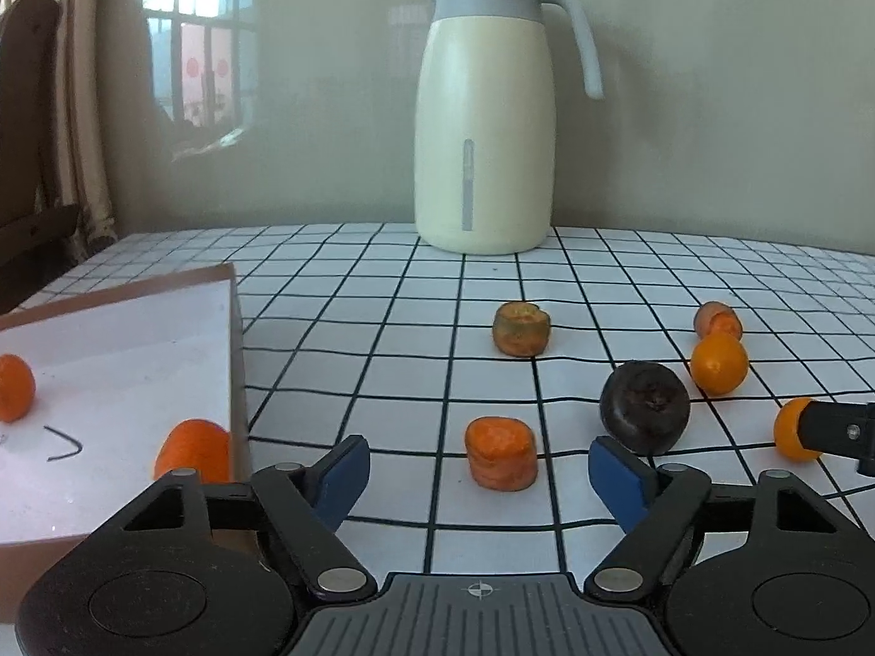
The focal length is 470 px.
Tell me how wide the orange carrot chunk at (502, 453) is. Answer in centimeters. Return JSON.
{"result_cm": 2.6}
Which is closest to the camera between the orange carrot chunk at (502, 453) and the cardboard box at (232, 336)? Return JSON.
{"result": "orange carrot chunk"}
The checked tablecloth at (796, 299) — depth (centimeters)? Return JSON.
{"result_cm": 36.2}
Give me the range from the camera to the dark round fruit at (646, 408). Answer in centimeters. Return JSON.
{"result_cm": 19.3}
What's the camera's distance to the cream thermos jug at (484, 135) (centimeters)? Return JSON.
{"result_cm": 36.8}
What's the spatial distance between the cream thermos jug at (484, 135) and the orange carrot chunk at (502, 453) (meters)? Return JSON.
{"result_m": 0.286}
